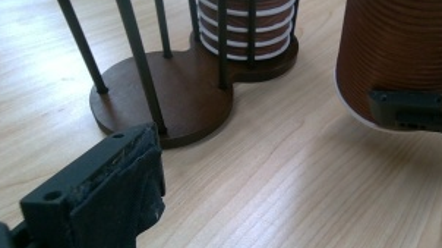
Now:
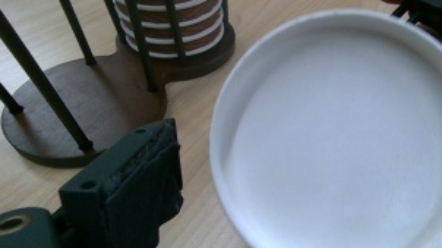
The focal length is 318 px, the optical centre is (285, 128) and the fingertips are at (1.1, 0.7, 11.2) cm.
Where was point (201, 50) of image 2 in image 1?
[268, 56]
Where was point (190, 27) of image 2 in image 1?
[264, 33]
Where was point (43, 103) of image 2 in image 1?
[125, 87]
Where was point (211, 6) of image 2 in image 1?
[284, 17]
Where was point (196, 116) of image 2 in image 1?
[260, 117]
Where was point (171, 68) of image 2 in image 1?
[239, 69]
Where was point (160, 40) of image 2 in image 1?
[236, 42]
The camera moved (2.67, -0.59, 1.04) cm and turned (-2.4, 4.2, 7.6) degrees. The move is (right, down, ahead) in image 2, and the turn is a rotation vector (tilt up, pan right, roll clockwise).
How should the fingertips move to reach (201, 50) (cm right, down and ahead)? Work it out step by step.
In image 1: (268, 56)
Lens distortion: small
With the camera's turn undone = (268, 56) rotated by (2.4, -4.2, -7.6) degrees = (234, 46)
Parallax in x = 234 - 201 = 33 px
Pixels from centre = 234 - 285 = -51 px
Depth = (focal length · move right - pixels from centre · move ahead) / parallax = (318 · 2.67 - (-51) · 1.04) / 33 = (849.06 - (-53.04)) / 33 = 902.1 / 33 = 27.3 cm
Right of the camera = (x - centre x) · depth / focal length = (201 - 285) · 27.3 / 318 = -7.2 cm
Down from the camera = (y - centre y) · depth / focal length = (50 - 128) · 27.3 / 318 = -6.7 cm
Offset = (right, down, depth) - fingertips = (-7.2, -6.7, 27.3) - (1.1, 0.7, 11.2) = (-8.3, -7.4, 16.1) cm
Would closing now pinch that exact spot? no
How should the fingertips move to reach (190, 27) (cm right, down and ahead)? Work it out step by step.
In image 1: (264, 33)
Lens distortion: small
With the camera's turn undone = (264, 33) rotated by (2.4, -4.2, -7.6) degrees = (226, 23)
Parallax in x = 226 - 190 = 36 px
Pixels from centre = 226 - 285 = -59 px
Depth = (focal length · move right - pixels from centre · move ahead) / parallax = (318 · 2.67 - (-59) · 1.04) / 36 = (849.06 - (-61.36)) / 36 = 910.42 / 36 = 25.3 cm
Right of the camera = (x - centre x) · depth / focal length = (190 - 285) · 25.3 / 318 = -7.6 cm
Down from the camera = (y - centre y) · depth / focal length = (27 - 128) · 25.3 / 318 = -8.0 cm
Offset = (right, down, depth) - fingertips = (-7.6, -8.0, 25.3) - (1.1, 0.7, 11.2) = (-8.7, -8.7, 14.1) cm
Would closing now pinch that exact spot? no
